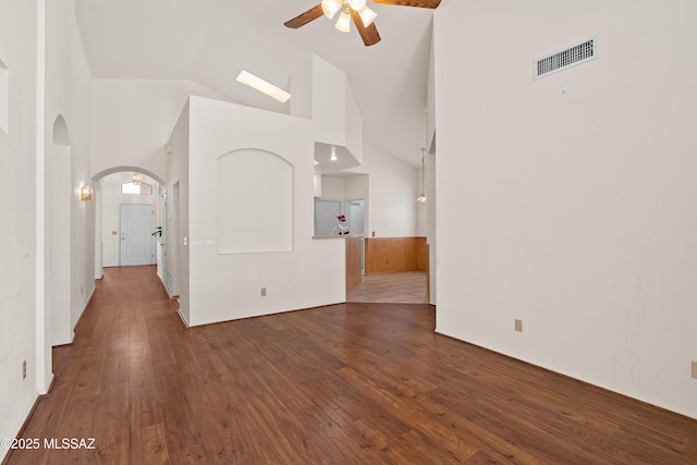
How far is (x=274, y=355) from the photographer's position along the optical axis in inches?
123

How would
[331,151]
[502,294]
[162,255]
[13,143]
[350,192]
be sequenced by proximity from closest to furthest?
[13,143] → [502,294] → [331,151] → [162,255] → [350,192]

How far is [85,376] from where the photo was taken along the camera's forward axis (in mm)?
2705

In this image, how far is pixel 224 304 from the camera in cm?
425

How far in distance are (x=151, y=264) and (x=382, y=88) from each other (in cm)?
1004

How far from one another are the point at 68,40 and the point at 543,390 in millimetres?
5597

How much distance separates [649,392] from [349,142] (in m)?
4.91

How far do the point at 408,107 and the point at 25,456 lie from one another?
6272 millimetres

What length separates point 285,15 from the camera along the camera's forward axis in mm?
4281

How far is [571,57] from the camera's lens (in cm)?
260

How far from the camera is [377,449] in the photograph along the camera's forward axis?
5.79 ft

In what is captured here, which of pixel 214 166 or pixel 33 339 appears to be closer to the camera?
pixel 33 339

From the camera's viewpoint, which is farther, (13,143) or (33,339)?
(33,339)

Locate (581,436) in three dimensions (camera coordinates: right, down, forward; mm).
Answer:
(1348, 1181, 1879)

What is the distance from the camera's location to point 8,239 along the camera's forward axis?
5.82 ft

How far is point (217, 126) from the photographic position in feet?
13.8

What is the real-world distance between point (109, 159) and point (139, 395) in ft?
18.4

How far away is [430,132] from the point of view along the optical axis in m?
4.50

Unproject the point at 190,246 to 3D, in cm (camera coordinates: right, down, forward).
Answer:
(-198, 18, 405)

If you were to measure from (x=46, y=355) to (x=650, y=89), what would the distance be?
185 inches

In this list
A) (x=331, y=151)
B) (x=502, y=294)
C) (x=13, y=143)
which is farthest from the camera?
(x=331, y=151)

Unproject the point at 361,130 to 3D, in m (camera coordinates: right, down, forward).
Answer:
(0.26, -2.14, 6.77)

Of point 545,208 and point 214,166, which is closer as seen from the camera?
point 545,208
